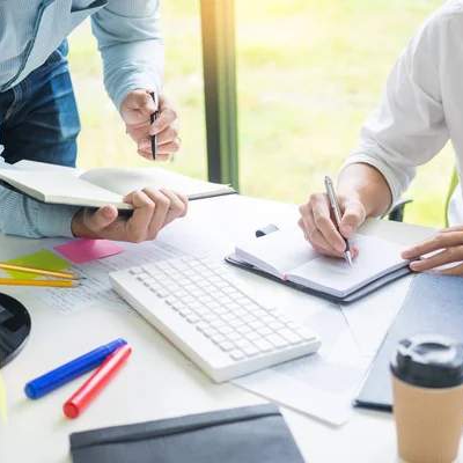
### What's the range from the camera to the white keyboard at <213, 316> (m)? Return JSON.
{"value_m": 1.41}

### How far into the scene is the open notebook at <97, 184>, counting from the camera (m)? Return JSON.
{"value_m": 1.71}

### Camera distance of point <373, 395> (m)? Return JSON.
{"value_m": 1.28}

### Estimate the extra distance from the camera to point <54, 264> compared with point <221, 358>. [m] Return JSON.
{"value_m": 0.28}

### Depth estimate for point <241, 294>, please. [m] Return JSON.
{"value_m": 1.46}

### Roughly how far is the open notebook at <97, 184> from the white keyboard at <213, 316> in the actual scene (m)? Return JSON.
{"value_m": 0.40}

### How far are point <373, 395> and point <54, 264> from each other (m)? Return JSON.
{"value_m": 0.55}

